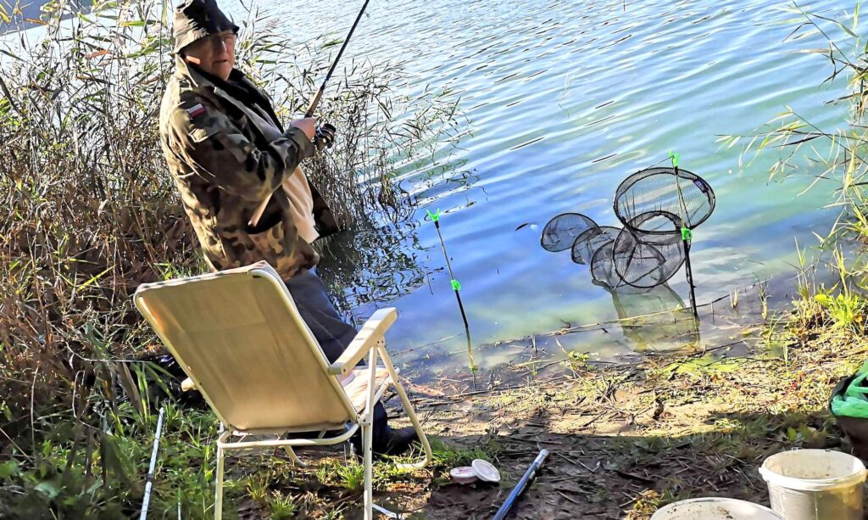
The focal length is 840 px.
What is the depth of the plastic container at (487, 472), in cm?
308.0
